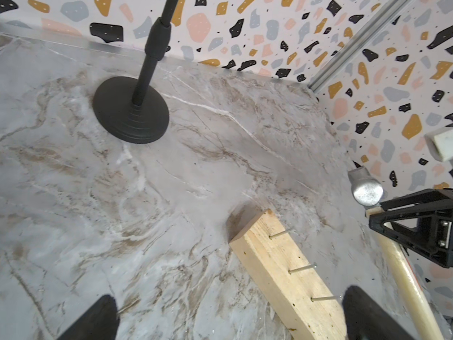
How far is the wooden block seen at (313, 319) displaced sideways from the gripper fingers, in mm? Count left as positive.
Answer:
-125
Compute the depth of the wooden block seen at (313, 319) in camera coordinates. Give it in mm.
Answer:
332
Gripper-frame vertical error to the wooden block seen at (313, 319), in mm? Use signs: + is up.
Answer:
-235
